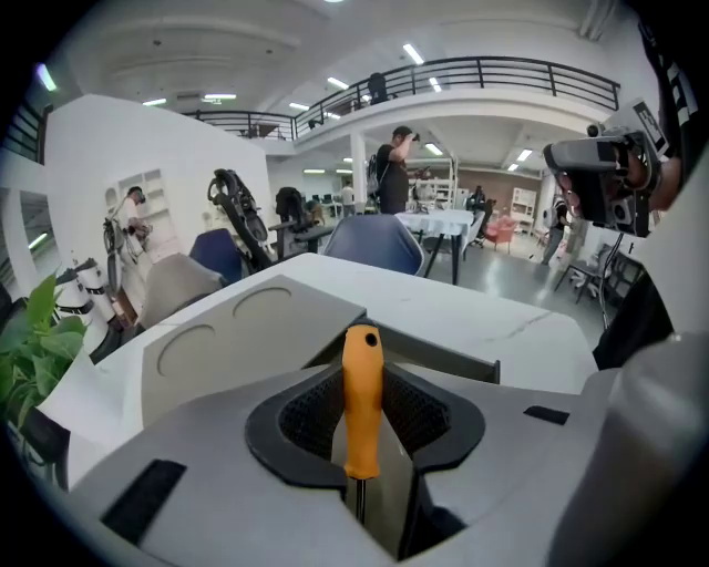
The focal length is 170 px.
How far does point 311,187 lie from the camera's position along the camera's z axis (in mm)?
5028

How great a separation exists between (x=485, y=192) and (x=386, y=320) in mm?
5959

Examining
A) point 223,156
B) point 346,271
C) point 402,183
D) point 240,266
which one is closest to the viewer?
point 346,271

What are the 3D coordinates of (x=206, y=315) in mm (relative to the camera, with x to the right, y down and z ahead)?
(-207, 45, 178)

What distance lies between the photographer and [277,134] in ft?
11.94

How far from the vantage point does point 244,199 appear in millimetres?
2058

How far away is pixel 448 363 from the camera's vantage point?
136 mm

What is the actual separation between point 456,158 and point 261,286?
6.30 metres

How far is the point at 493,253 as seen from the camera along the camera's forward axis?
2.89 m

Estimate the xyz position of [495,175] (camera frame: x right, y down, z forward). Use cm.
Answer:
(411.1, -322.4, 366.9)

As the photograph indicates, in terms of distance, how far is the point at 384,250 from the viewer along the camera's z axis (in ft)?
2.48

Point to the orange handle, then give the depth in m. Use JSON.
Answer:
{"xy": [362, 393], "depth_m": 0.089}

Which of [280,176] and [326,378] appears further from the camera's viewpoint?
[280,176]

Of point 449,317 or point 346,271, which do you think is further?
point 346,271

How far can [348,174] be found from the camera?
16.864 ft

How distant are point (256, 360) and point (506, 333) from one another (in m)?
0.31

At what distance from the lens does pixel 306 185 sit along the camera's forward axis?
4.92m

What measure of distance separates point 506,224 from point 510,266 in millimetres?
1355
